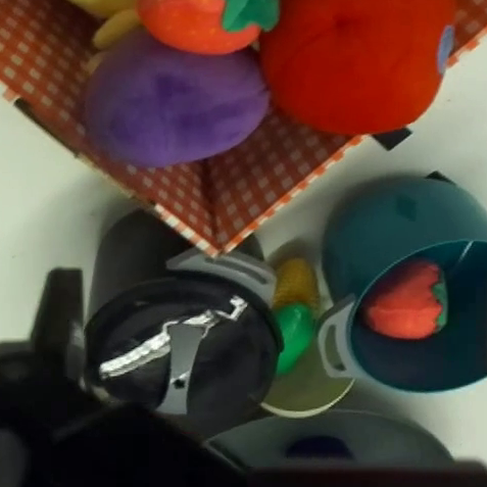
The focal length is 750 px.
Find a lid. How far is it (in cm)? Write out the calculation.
Location: (185, 331)
Edge pixels: (96, 312), (274, 375)
Size in pixels = sqrt((274 - 96)**2 + (375 - 312)**2) = 189 px
Physical size ~ 10.7 cm
Depth = focal length * physical size / size in pixels = 750 * 10.7 / 189 = 42.5 cm
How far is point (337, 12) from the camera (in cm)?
28.2
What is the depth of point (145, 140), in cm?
31.9
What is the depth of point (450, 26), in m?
0.30
